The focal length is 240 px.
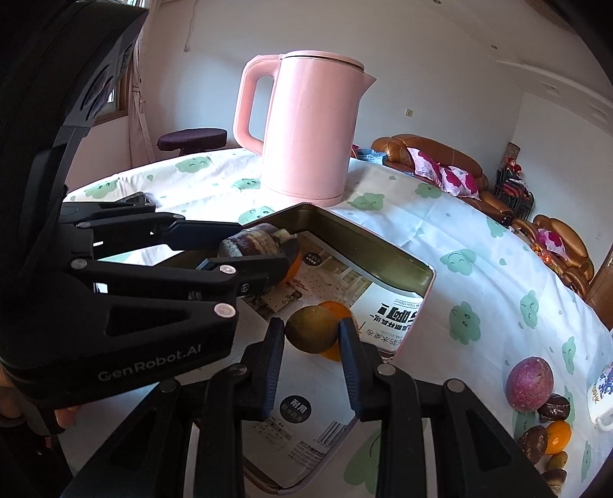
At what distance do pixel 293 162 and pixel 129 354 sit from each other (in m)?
0.311

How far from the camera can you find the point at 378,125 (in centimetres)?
226.5

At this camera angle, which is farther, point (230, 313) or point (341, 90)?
point (341, 90)

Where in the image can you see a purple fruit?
[530, 383]

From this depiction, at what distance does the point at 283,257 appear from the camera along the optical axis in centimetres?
12.9

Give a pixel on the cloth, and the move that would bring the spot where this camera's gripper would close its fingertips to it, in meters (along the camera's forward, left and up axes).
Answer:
[498,268], offset (0.142, -0.284, 0.029)

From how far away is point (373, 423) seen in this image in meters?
0.121

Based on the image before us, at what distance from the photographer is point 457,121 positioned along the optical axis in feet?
7.649

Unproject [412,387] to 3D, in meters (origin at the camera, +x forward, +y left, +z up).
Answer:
(0.064, -0.034, -0.040)

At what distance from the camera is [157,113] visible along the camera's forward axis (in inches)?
62.53

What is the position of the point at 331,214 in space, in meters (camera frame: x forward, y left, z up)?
(0.233, -0.022, 0.050)

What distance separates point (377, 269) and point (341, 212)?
0.140 m

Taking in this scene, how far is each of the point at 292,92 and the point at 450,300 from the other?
324 millimetres

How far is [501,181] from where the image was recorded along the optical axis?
8.881 feet

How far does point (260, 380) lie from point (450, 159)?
3.230 metres

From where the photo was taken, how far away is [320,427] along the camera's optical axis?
0.375 ft

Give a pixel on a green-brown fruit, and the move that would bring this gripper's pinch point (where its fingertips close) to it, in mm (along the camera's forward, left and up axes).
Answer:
[312,331], offset (-18, 0, 3)

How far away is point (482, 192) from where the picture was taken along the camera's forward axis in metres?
2.534

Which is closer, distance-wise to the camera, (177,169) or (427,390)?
(427,390)
